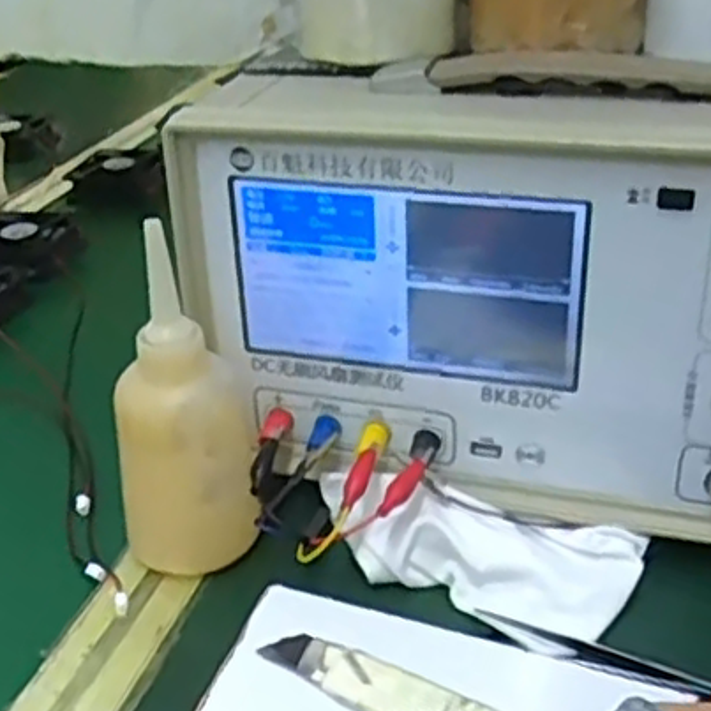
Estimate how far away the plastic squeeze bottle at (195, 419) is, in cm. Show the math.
Opposite edges: (157, 218), (191, 576)
Real size ≈ 16.4 cm
Size in the image = √((191 − 157)² + (576 − 218)²) = 360 px
Focal length ≈ 980 px
Depth = focal length × real size ÷ size in the image = 980 × 16.4 ÷ 360 = 44.6 cm
